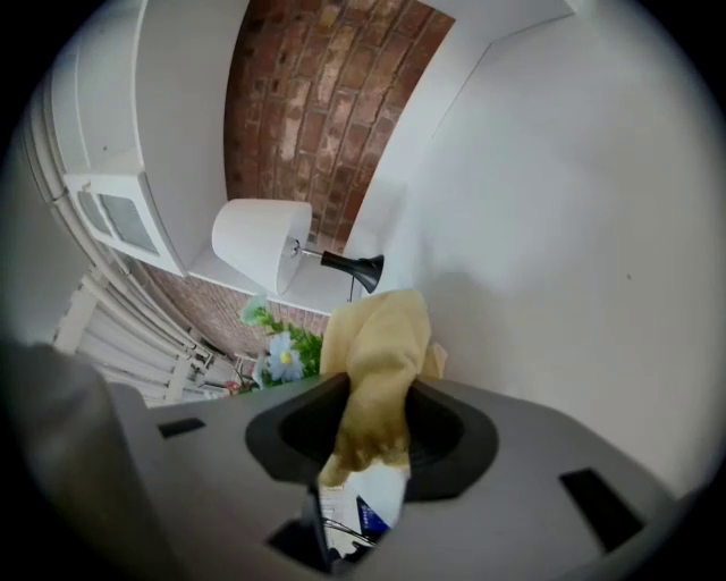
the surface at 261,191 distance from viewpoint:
477 millimetres.
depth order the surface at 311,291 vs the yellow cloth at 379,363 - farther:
The surface at 311,291.
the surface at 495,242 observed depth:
120 millimetres.
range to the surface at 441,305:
168 millimetres.
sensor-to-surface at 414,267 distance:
244 millimetres.
